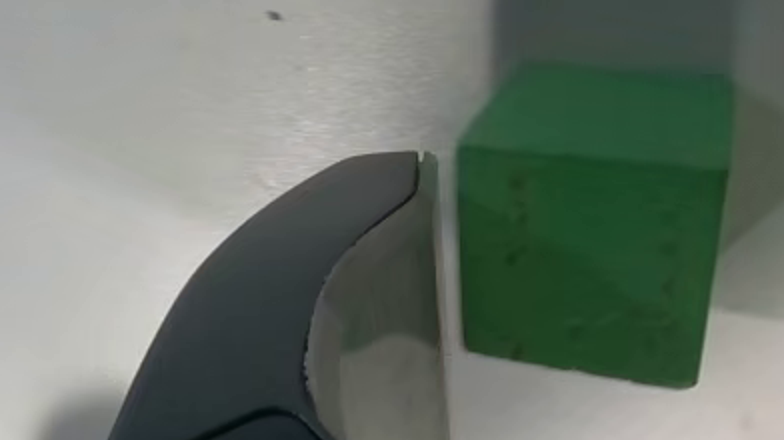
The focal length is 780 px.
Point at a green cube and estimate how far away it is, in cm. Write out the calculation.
Pixel: (593, 173)
Edge pixels: (458, 200), (718, 234)
Size in pixels = √((718 − 458)² + (234 − 200)²) = 262 px
Physical size ≈ 3.5 cm
Depth = focal length × physical size / size in pixels = 780 × 3.5 / 262 = 10.4 cm
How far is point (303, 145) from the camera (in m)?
0.173
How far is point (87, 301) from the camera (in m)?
0.228
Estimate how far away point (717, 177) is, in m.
0.098
